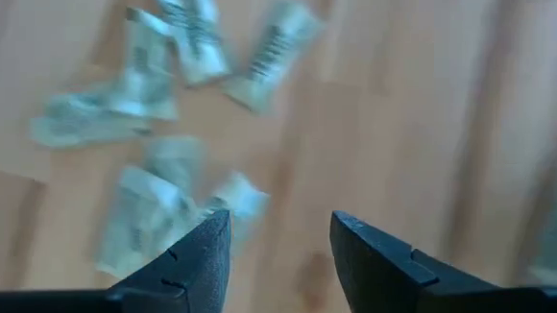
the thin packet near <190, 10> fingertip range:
12.9cm
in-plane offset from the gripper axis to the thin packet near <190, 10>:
left: 4.5cm / up: 7.7cm
